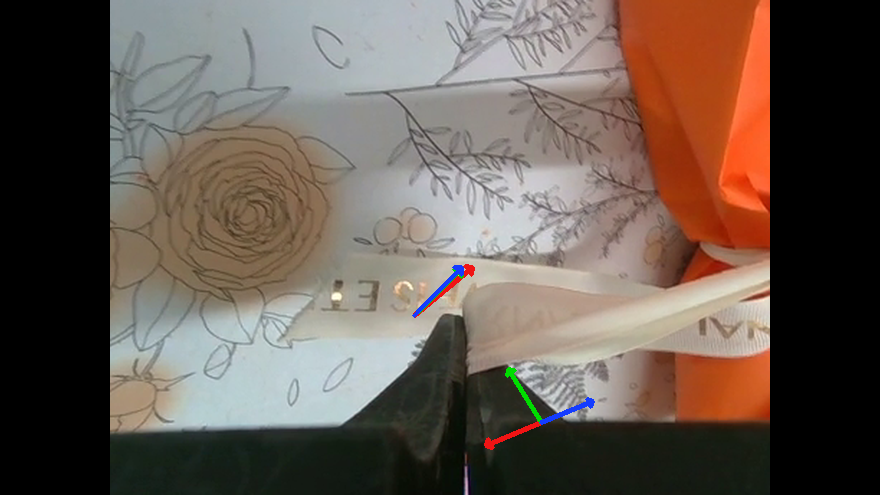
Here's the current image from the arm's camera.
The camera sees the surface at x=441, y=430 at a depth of 7.5cm.
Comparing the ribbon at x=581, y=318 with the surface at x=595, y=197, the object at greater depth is the surface at x=595, y=197.
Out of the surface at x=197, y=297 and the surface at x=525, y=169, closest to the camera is the surface at x=197, y=297.
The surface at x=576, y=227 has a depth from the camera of 19.1cm.
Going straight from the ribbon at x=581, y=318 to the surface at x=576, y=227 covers 6.9cm.
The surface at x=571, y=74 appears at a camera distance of 16.6cm.
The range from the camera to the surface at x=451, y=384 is 9.6cm.
